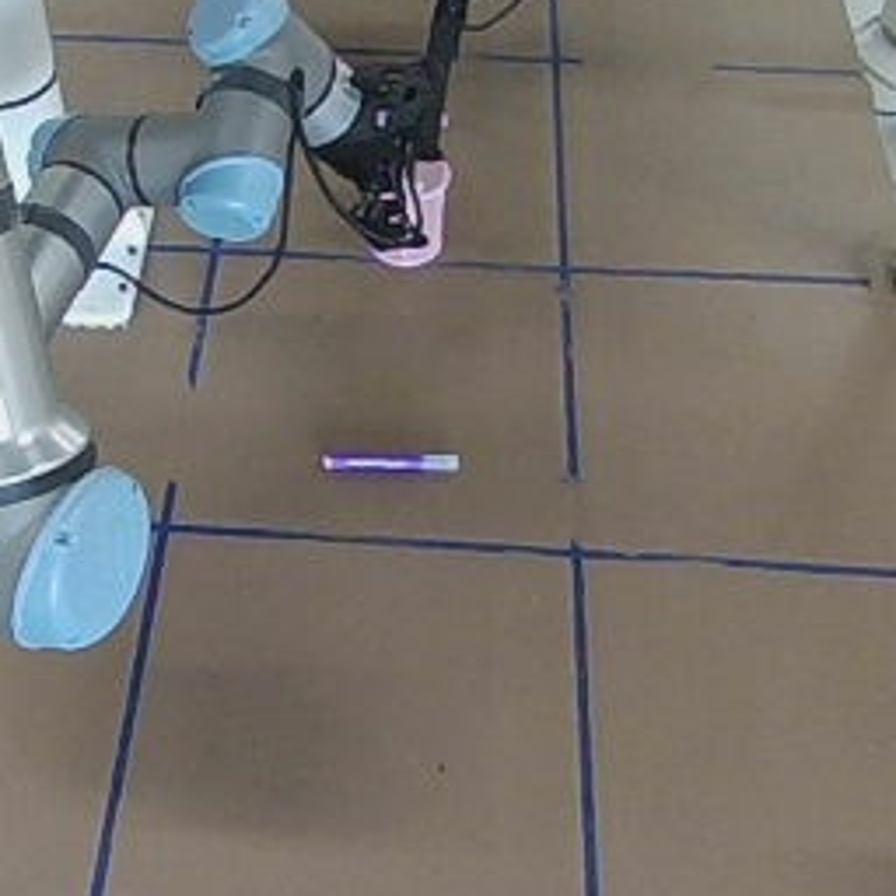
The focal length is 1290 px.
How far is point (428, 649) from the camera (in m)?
1.176
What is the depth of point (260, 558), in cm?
123.1
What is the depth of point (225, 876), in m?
1.052
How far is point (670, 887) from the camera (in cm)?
104.7
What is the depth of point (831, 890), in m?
1.045
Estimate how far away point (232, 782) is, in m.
1.101
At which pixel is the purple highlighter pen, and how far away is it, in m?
(341, 460), 1.290 m
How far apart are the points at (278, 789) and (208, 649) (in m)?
0.156
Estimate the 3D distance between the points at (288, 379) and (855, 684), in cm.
63.4
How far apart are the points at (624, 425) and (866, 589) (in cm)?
28.6
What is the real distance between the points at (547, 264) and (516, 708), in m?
0.580
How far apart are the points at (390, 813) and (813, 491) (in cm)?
55.2
